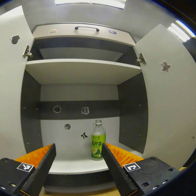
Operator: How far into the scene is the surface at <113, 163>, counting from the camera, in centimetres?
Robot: The range from the camera to the surface at <113, 163> is 8.6 centimetres.
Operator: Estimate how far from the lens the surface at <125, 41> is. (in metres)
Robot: The z-distance from the camera to the surface at <125, 41> is 0.376 metres.
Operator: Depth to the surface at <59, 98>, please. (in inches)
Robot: The estimated depth of the surface at <59, 98> from the camera is 19.5 inches.
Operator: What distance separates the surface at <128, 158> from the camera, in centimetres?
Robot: The estimated depth of the surface at <128, 158> from the camera is 9.1 centimetres.
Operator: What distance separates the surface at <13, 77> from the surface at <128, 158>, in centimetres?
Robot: The surface at <128, 158> lies at a distance from the surface at <13, 77> of about 30.5 centimetres.
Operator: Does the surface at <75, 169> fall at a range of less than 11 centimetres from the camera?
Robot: nope
